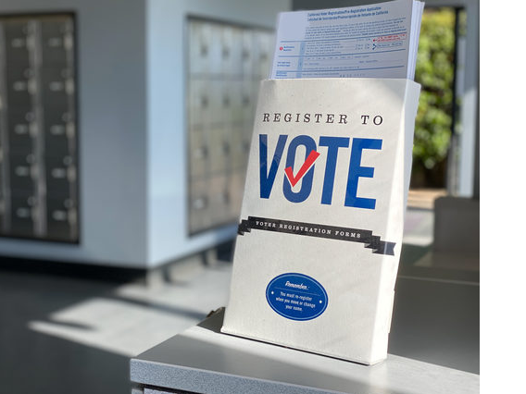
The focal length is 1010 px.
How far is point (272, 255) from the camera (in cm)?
101.0
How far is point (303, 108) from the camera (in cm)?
100.4
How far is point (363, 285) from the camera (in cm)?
95.7
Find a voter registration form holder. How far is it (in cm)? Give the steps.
Pixel: (324, 216)
Edge pixels: (305, 350), (344, 80)
Size in pixels = sqrt((344 - 305)**2 + (350 - 80)**2) = 273 px
Real size ~ 26.5 cm
Depth = focal length * real size / size in pixels = 1010 * 26.5 / 273 = 98.0 cm
